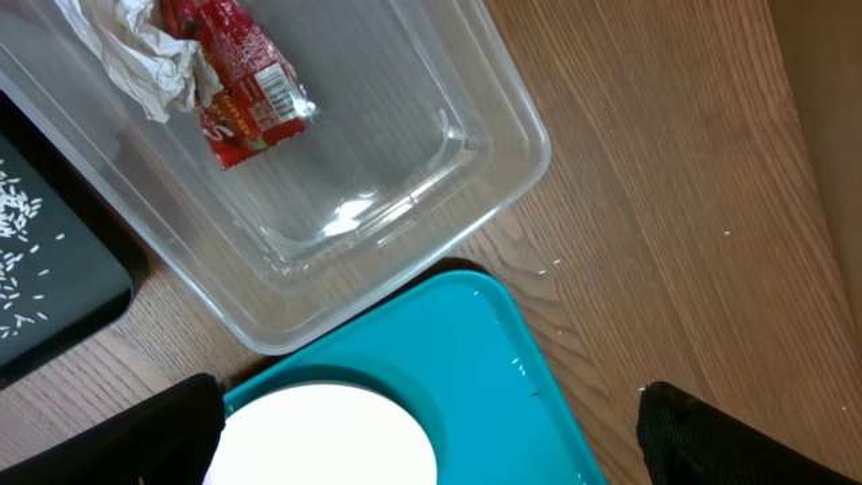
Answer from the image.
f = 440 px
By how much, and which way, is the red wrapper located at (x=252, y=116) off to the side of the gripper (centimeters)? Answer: 10.7 cm to the left
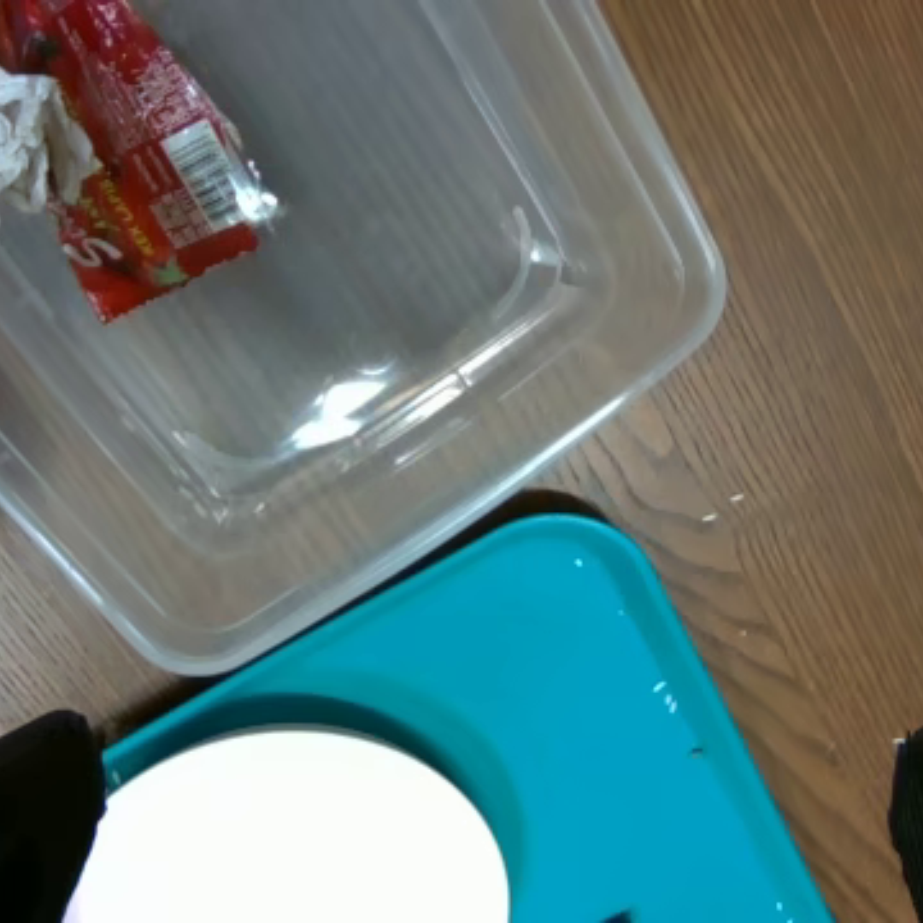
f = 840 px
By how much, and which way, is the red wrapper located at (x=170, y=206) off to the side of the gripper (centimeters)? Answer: 10.3 cm to the left
